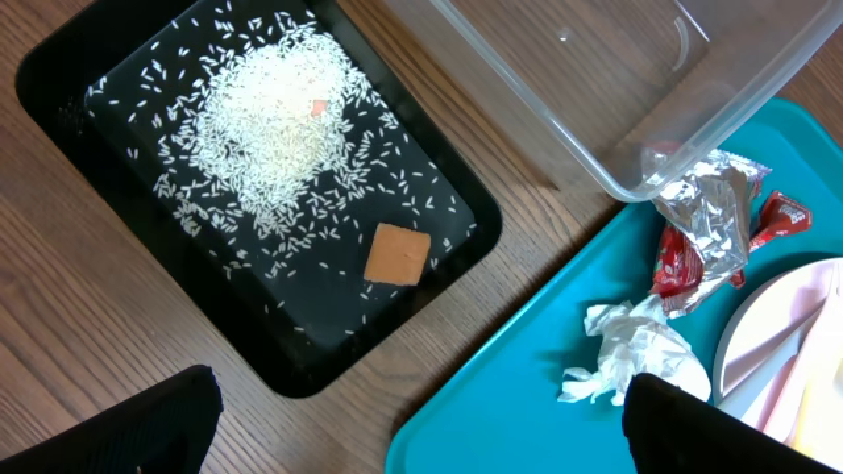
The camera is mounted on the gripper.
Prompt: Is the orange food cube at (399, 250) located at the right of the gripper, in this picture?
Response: no

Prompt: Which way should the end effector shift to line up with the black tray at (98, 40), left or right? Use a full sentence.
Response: The black tray at (98, 40) lies to the gripper's left.

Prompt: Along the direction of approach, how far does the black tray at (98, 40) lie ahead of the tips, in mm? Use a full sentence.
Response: The forward offset of the black tray at (98, 40) from the gripper's fingertips along the gripper's pointing direction is 226 mm.

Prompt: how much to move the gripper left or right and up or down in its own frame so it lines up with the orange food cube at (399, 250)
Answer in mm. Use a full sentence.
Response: The sideways and vertical offset from the gripper's axis to the orange food cube at (399, 250) is 15 mm left and 61 mm down.

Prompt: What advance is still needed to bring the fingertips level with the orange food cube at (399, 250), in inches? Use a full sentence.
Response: Measured along the approach axis, the fingertips are short of the orange food cube at (399, 250) by 7.2 in.

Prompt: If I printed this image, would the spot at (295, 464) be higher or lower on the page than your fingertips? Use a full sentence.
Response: In the image, the spot at (295, 464) appears lower than the fingertips.

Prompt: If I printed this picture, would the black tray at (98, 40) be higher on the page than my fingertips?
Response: Yes.

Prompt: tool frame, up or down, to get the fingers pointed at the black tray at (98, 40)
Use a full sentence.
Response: In the gripper's own frame, the vertical direction toward the black tray at (98, 40) is up.

